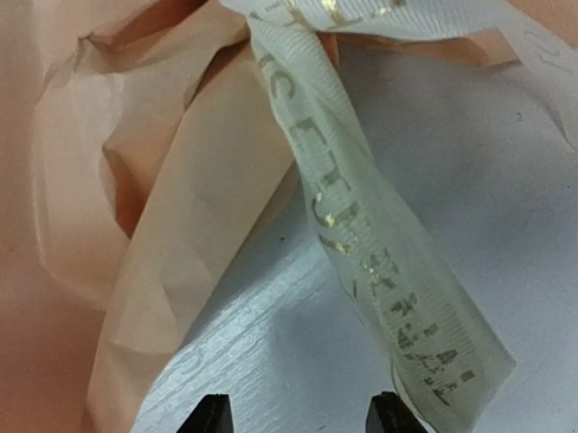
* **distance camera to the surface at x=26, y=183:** 98 mm
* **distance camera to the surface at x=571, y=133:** 121 mm
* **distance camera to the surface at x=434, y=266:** 76 mm
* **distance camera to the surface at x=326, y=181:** 73 mm
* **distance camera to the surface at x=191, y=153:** 74 mm
